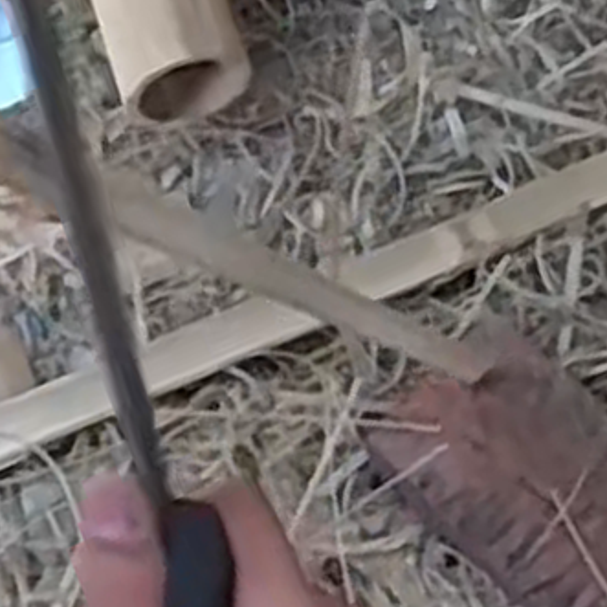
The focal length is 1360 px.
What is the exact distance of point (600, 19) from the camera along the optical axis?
92.6 centimetres

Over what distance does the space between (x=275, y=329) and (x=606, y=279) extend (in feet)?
0.69

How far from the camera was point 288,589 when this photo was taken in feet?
1.27

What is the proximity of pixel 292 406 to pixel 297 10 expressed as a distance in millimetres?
288

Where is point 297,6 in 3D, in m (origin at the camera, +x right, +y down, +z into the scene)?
(-0.004, -0.208, 0.940)

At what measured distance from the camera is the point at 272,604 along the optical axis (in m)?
0.38

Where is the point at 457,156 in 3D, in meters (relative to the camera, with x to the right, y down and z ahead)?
(0.102, -0.097, 0.894)

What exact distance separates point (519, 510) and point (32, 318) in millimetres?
326

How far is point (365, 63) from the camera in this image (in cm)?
91.4

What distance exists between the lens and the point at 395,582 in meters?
0.80

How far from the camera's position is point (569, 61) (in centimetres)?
91.4

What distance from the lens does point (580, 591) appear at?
750 mm

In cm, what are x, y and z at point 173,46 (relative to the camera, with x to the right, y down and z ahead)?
(-7.9, -15.5, 81.5)

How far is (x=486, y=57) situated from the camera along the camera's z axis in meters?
0.92

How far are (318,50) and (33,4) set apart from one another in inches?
23.60

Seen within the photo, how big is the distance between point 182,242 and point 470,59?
19.88 inches

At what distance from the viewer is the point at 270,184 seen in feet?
2.91
